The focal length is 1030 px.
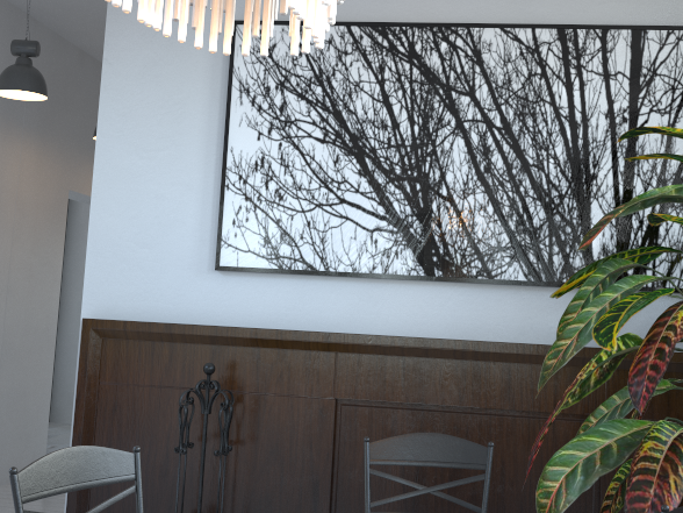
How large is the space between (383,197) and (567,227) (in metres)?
0.89

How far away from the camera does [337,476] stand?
503 cm

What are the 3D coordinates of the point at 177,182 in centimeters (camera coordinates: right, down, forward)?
(-84, -38, 524)

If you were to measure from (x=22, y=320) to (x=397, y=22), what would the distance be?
3881 millimetres

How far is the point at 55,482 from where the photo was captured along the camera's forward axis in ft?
8.05

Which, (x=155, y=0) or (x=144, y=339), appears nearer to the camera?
(x=155, y=0)

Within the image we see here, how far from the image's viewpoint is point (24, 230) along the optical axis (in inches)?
293

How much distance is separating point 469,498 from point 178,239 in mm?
1907

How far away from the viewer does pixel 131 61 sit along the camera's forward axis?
5.32m

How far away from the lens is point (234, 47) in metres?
5.20

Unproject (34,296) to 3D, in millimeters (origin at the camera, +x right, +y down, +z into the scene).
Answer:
(-2263, 287, 7644)

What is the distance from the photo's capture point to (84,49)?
820cm

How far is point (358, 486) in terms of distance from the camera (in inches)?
197

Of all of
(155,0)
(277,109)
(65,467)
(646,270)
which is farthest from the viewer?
(277,109)

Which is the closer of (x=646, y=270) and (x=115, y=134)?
(x=646, y=270)

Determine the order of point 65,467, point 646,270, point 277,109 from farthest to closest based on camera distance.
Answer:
point 277,109 → point 646,270 → point 65,467

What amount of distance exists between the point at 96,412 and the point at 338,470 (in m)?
1.24

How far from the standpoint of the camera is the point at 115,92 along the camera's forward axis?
5.32 m

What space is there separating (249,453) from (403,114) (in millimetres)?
1812

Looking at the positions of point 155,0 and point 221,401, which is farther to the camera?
point 221,401

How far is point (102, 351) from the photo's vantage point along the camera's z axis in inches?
205

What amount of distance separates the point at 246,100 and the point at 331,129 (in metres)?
0.46

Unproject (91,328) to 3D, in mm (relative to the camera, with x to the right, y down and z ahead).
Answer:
(-1246, 356, 5172)
